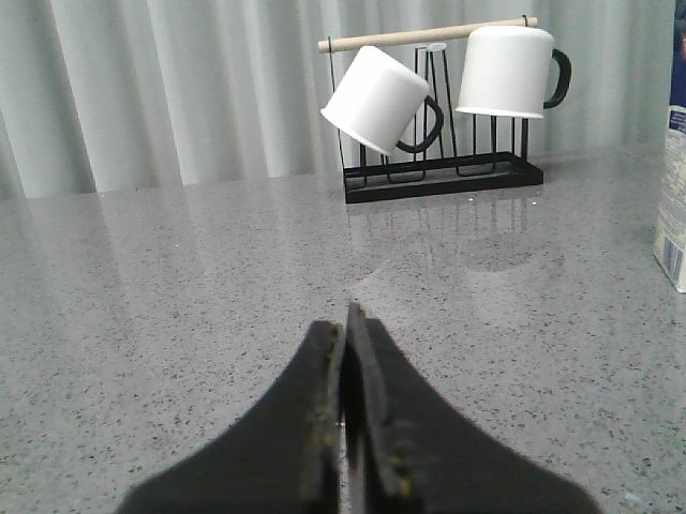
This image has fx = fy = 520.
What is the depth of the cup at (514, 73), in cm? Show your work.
Real span ≈ 8.6 cm
Edges: (511, 115), (518, 27)
Span in the image = √((518 - 511)² + (115 - 27)²) = 88 px
Distance from the camera = focal length × real span / span in the image = 520 × 8.6 / 88 = 50.8 cm
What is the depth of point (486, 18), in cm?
73.6
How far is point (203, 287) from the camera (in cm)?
42.5
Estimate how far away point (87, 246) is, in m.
0.557
